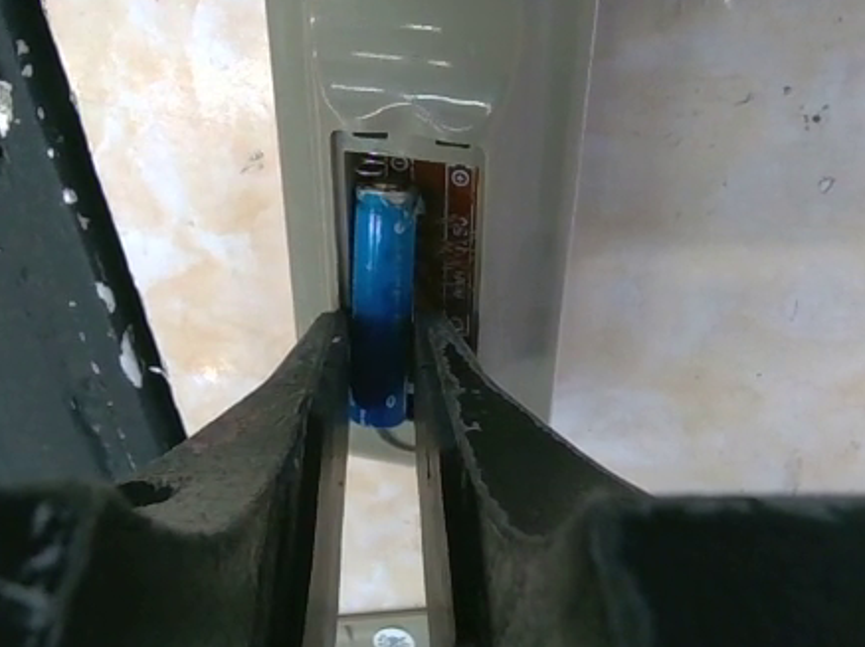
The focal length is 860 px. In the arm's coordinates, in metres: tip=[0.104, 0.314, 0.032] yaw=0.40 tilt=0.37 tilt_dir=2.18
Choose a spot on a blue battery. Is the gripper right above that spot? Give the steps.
Blue battery: pixel (384, 204)
Where the gripper would land: (383, 339)
Error right in the image: about 0.000 m
Error up in the image: about 0.029 m
Image right, in the arm's axes = (cos(yaw), sin(yaw)) = (cos(0.40), sin(0.40)) = (0.921, 0.389)
Image up, in the arm's axes = (-sin(yaw), cos(yaw)) = (-0.389, 0.921)
Move = error right * image right + error up * image up = 0.000 * (0.921, 0.389) + 0.029 * (-0.389, 0.921) = (-0.011, 0.027) m
Goal = tip + move = (0.104, 0.314) + (-0.011, 0.027) = (0.093, 0.341) m
Length of the move = sqrt((-0.011)^2 + 0.027^2) = 0.029 m
Lined up (within 0.02 m)? 0.029 >= 0.02, so no
